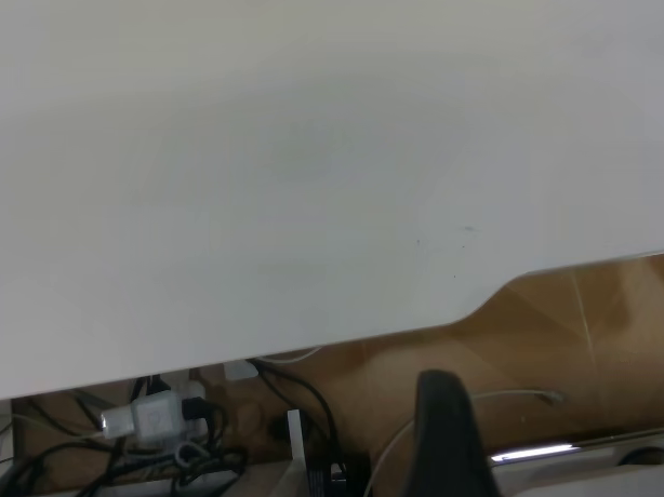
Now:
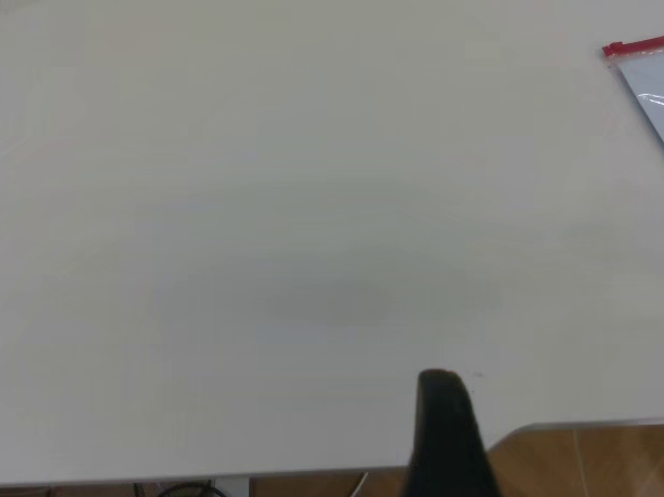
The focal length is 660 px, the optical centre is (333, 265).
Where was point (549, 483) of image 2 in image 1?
[538, 280]
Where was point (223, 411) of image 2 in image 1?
[204, 298]
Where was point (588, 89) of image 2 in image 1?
out of view
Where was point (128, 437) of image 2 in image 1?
[110, 336]
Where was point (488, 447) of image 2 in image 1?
[482, 302]
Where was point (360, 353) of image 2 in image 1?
[341, 220]
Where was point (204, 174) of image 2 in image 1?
[136, 27]
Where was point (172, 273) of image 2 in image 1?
[122, 154]
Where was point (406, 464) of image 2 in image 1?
[399, 329]
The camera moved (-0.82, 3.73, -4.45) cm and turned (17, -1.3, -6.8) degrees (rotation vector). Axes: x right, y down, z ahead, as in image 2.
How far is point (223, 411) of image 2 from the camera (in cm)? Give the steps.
In image 1: (204, 298)
Lens distortion: small
Corrected for the turn = (204, 298) rotated by (-17, 1.3, 6.8) degrees = (197, 486)
Disparity in y = 486 − 411 = 75 px
Pixels from centre = 486 − 265 = 221 px
Depth = (focal length × move down − pixels from centre × move ahead) / disparity = (660 × 3.73 − 221 × (-4.45)) / 75 = (2461.8 − (-983.45)) / 75 = 3445.25 / 75 = 45.9 cm
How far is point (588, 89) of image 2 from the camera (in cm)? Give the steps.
In image 1: out of view, so can't triangulate
Depth by eye ≈ 57.7 cm
